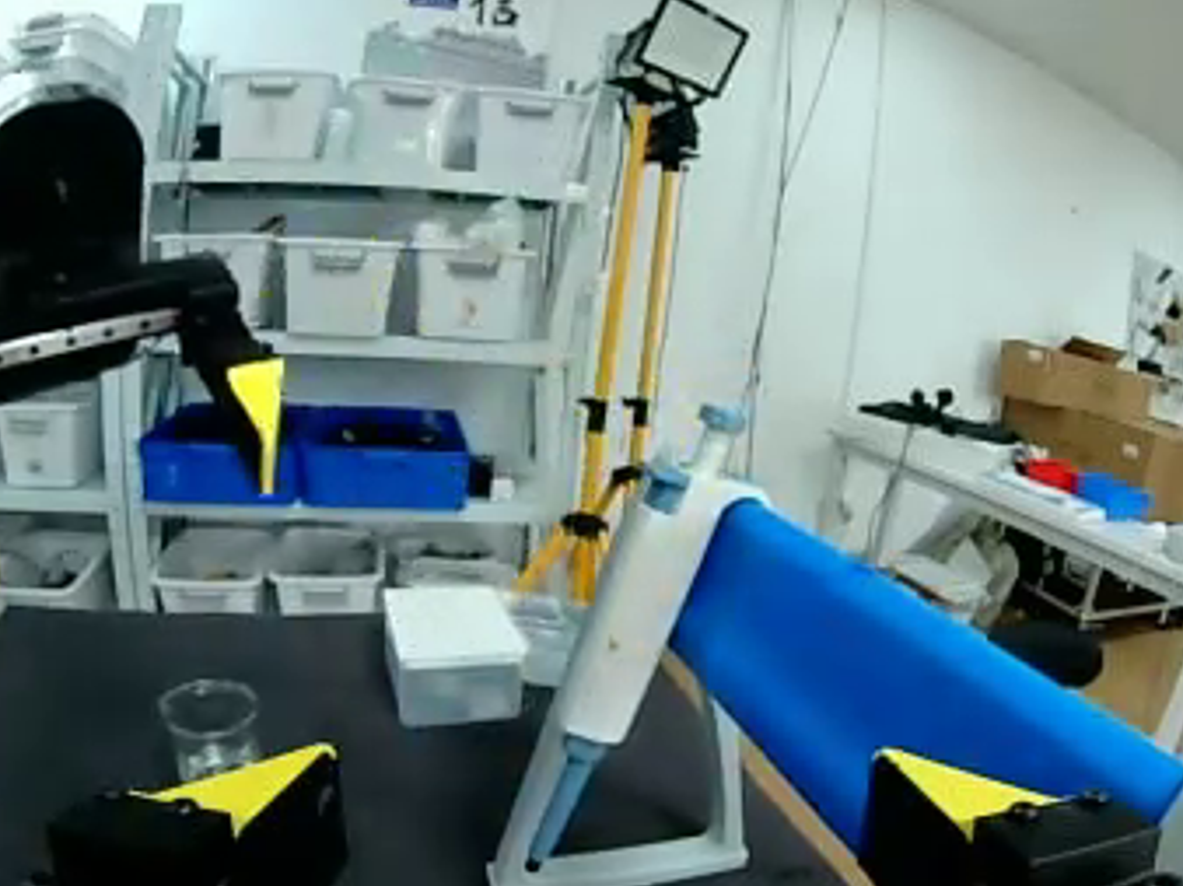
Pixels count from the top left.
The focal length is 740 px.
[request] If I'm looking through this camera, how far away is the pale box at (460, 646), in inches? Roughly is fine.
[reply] 23 in
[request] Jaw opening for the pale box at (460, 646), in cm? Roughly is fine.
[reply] 11 cm
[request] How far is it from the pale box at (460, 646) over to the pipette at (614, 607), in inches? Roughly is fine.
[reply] 13 in
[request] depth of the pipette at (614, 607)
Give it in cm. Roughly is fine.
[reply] 29 cm
